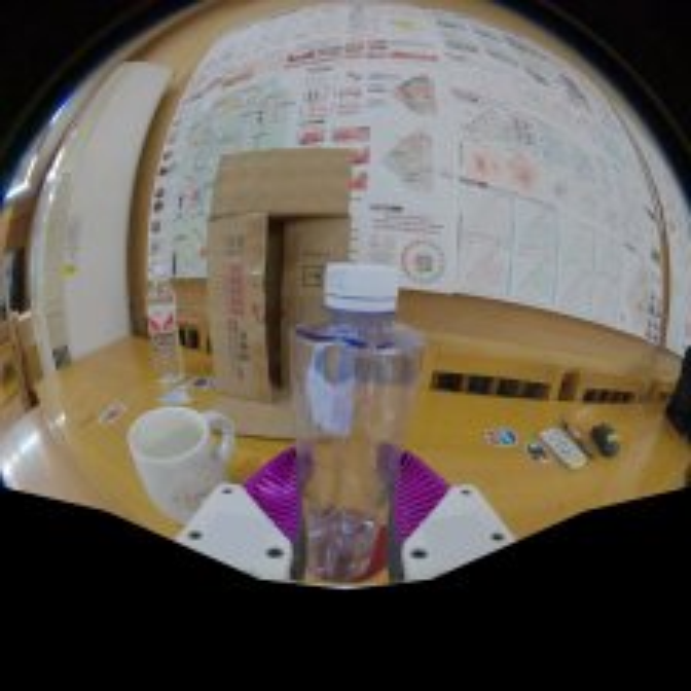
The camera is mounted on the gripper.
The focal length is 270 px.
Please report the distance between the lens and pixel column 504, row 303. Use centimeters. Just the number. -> 49.0
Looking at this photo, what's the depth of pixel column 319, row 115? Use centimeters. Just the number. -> 44.0
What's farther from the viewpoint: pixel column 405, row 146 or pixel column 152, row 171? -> pixel column 152, row 171
